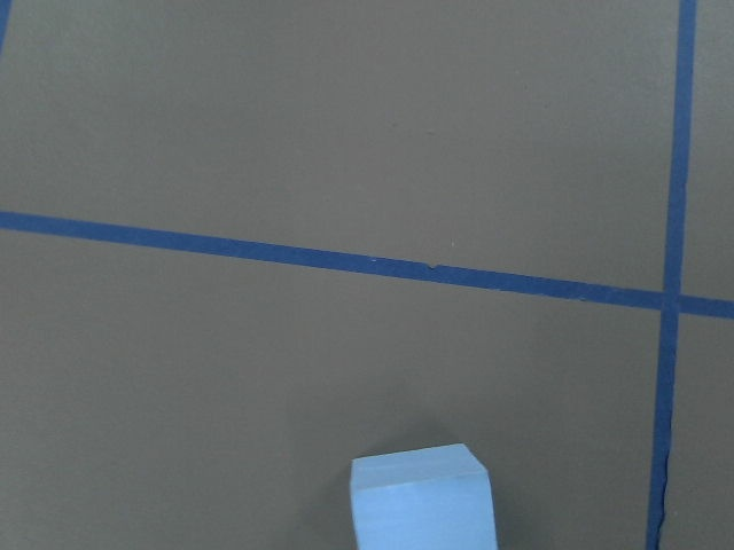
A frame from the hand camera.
What's the camera's distance to the point at (221,429)? Reply in plain English.
By my estimate, the point at (221,429) is 29.0 cm from the camera.

Given 10 cm, is the point at (569,508) nearer the camera than that?
no

Guess how far the point at (462,226) is from the lens. Reply in plain English.
The distance from the camera to the point at (462,226) is 30.0 cm.

How distant is the point at (313,468) from the point at (319,461)? Reply in plain English.
Going straight from the point at (319,461) to the point at (313,468) covers 0.5 cm.

How far off is the point at (606,54) from whoever took this picture? Reply in plain English.
The depth of the point at (606,54) is 31.0 cm.

Not the pixel distance, the real one: how far is the point at (462,226) from the point at (606,54)? Reply in plain English.
Between the point at (462,226) and the point at (606,54), the distance is 13.3 cm.

Where along the depth axis is the point at (319,461), counting from the camera? Reply in plain English.
The range from the camera to the point at (319,461) is 28.8 cm.

